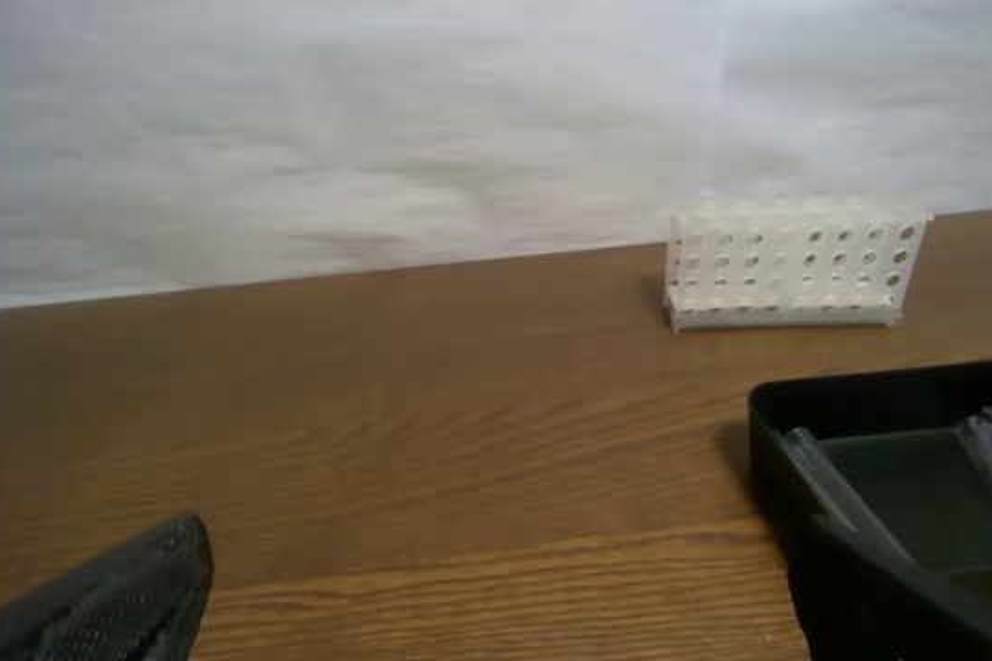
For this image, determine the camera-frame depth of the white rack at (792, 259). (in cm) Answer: approx. 46.4 centimeters
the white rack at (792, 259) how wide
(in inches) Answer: approx. 3.9 inches
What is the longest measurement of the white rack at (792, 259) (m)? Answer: approx. 0.187 meters
